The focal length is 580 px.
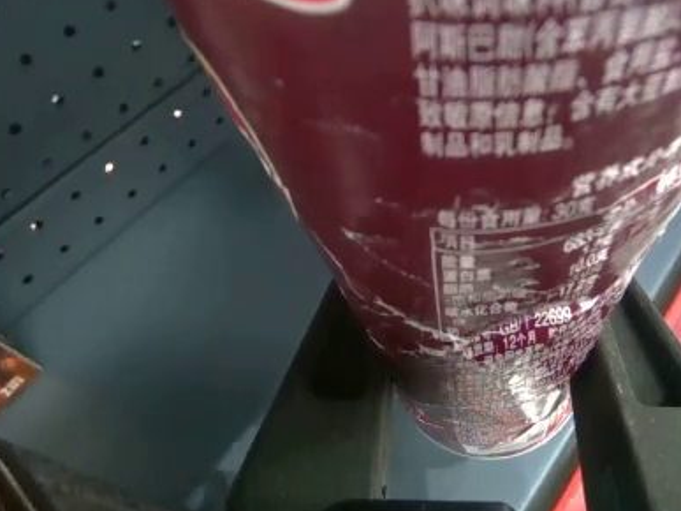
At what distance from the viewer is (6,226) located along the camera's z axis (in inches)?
12.59

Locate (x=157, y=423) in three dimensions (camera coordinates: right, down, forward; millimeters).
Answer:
(-87, 81, 294)

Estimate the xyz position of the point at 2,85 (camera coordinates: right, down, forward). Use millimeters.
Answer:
(-154, -78, 291)

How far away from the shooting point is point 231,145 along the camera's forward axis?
0.403 metres

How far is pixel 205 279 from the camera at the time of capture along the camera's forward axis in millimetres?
340

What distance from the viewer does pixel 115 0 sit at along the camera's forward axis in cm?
30.9

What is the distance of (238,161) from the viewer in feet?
1.290

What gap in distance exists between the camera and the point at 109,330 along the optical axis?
33.1 cm

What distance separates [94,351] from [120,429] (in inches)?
1.97

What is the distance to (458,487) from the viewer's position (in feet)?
0.810

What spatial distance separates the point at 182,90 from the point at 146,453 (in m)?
0.206

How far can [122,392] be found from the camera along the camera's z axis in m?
0.308

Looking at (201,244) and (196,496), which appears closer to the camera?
(196,496)

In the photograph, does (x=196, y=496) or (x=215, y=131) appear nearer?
(x=196, y=496)

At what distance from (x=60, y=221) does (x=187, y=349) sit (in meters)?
0.102

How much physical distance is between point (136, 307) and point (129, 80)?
0.407ft

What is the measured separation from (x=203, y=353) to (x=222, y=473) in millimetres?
65

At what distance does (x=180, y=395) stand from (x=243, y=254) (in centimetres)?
8.7

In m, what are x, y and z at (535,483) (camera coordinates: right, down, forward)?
(0.085, 0.100, 0.242)

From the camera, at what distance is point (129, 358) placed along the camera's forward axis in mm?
318
